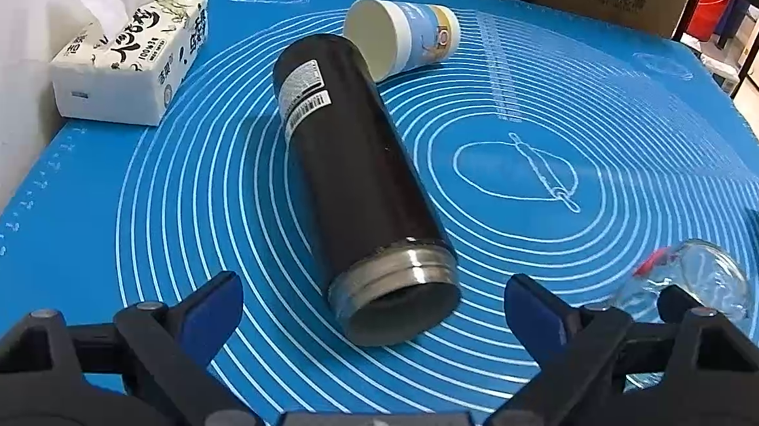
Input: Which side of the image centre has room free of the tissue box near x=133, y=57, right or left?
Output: Right
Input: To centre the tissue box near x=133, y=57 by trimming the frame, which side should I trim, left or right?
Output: Right
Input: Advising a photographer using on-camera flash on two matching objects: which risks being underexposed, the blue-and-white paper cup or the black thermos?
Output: The blue-and-white paper cup
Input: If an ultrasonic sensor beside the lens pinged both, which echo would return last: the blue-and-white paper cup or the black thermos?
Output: The blue-and-white paper cup
